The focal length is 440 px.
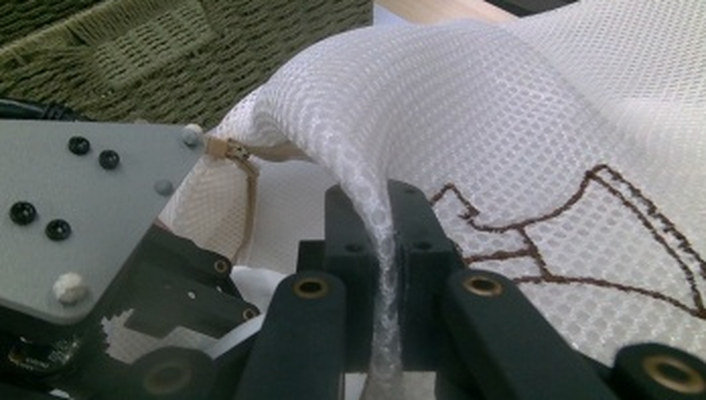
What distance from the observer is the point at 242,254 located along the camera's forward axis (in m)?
0.284

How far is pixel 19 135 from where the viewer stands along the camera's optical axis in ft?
0.294

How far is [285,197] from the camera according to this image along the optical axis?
302 mm

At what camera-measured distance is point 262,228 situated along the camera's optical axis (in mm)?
293

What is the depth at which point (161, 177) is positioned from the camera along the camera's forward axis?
0.348ft

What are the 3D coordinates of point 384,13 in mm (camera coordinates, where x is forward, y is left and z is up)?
(433, -31, 185)

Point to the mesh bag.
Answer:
(554, 130)

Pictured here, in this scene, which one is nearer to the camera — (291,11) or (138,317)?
(138,317)

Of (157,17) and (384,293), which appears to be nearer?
(384,293)

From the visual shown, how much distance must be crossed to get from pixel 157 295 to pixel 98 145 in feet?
0.247

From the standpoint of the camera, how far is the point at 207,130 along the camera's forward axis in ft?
1.150

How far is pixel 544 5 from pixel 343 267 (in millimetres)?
1661

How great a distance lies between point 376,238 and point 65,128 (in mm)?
74

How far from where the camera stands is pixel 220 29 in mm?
309

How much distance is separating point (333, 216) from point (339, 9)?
1.064 feet

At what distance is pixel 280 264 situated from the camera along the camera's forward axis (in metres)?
0.278

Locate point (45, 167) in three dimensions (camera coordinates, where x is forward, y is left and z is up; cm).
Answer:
(9.0, 6.5, 0.7)

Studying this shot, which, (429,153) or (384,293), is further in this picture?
(429,153)
